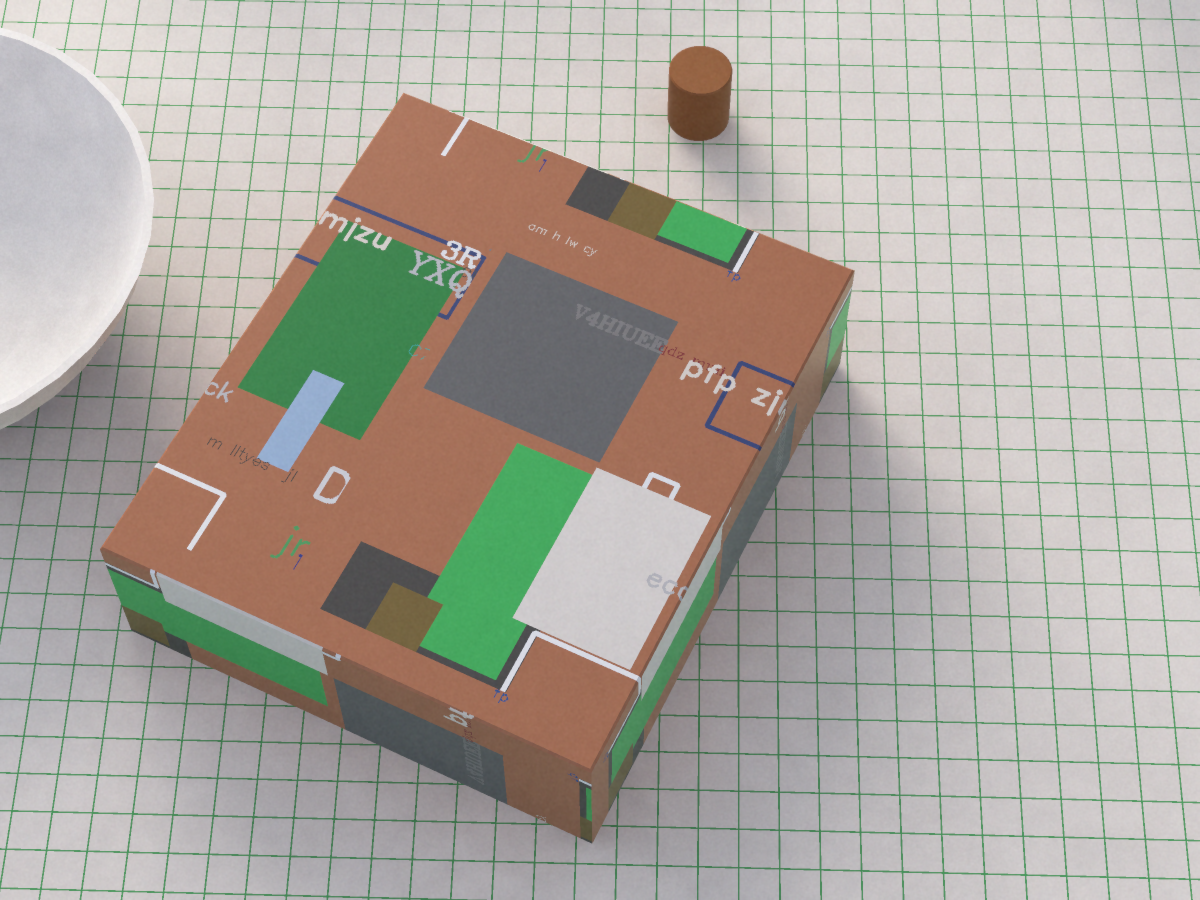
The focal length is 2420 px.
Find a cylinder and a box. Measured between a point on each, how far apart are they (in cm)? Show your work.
Cylinder: at (699, 93), depth ~ 87.6 cm
Box: at (485, 460), depth ~ 76.3 cm
Offset across the image ~ 15.1 cm
Depth offset = 87.6 - 76.3 = 11.3 cm
Straight-line distance = sqrt(offset across the image**2 + depth offset**2) = sqrt(15.1**2 + 11.3**2) = 18.9 cm
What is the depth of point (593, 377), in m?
0.778
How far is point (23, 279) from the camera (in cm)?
86.5
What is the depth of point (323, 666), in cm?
74.2
